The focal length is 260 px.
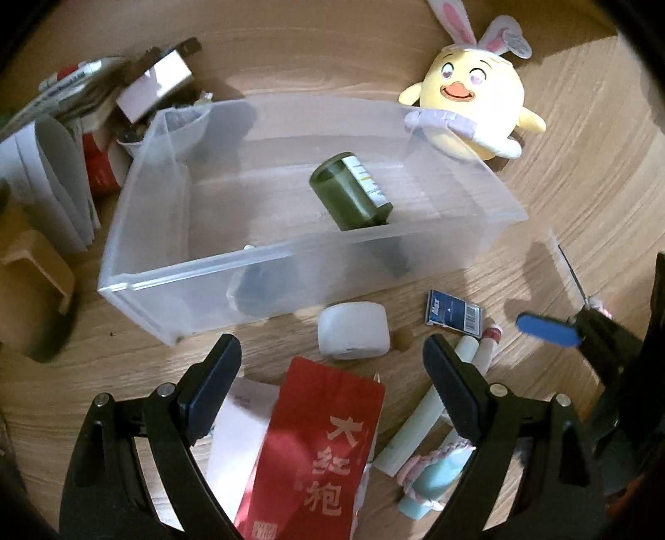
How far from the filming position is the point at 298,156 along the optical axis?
0.232 meters

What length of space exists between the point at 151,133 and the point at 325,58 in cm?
24.5

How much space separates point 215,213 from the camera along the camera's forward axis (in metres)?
0.193

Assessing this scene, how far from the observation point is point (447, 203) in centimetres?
22.9

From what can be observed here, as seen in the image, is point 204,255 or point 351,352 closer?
point 351,352

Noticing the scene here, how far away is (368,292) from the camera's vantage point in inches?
6.89

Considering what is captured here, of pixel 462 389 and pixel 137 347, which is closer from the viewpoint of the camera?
pixel 462 389

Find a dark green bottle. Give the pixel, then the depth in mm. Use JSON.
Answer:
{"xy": [353, 195], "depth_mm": 164}

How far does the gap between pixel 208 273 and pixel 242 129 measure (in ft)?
0.523

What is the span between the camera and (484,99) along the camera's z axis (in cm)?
21.9

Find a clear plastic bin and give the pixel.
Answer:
[174, 233]

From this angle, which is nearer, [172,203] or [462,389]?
[462,389]

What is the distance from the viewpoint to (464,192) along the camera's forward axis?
0.671 feet

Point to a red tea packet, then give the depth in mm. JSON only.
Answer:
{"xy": [320, 449], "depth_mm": 96}

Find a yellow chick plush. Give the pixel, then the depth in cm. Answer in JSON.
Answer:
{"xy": [474, 104], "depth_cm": 22.9}

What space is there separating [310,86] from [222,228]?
0.237 meters

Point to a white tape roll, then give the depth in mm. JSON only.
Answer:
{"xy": [353, 330], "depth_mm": 124}

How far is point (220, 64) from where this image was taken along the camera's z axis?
201 millimetres

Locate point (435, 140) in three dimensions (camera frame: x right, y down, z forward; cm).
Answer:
(10.4, -13.0, 22.0)

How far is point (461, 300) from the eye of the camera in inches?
7.05

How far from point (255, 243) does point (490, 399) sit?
173 millimetres

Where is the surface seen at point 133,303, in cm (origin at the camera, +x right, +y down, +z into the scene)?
(-8.3, 1.5, 8.2)
